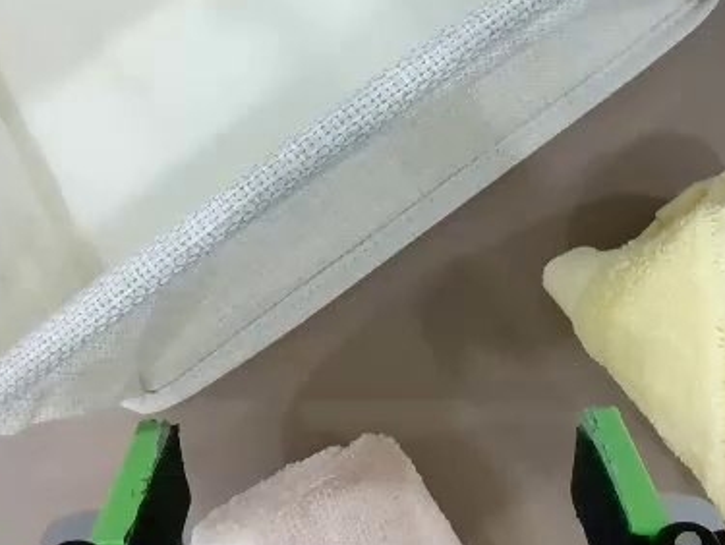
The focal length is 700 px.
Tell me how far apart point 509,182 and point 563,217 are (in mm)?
23

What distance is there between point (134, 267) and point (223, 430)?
0.477 feet

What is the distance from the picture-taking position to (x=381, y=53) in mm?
245

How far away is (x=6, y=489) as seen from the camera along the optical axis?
261 millimetres

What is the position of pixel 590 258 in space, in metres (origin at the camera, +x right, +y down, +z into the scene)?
(0.066, -0.004, 0.197)

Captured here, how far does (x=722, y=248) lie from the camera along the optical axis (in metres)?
0.16

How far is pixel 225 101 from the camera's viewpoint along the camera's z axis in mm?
253

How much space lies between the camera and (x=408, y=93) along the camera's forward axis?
0.375ft

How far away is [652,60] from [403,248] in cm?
11.6

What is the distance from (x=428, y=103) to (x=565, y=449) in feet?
0.51

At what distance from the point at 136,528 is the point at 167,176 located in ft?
0.56

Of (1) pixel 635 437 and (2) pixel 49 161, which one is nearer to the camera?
(1) pixel 635 437

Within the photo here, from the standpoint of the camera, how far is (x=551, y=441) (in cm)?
23.3

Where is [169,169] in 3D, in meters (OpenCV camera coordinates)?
(-0.073, -0.038, 0.255)

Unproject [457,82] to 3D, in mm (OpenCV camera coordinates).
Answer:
(16, -33, 118)

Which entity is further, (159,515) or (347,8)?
(347,8)

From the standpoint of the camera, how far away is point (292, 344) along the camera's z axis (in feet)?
0.81

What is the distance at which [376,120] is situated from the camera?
0.12 m

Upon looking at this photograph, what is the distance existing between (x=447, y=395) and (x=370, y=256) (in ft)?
0.18

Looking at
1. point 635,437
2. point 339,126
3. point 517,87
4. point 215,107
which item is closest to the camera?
point 339,126

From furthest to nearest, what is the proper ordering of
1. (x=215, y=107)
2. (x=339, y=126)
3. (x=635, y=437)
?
1. (x=215, y=107)
2. (x=635, y=437)
3. (x=339, y=126)

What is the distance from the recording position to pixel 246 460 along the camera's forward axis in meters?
0.25

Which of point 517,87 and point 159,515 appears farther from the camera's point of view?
point 517,87
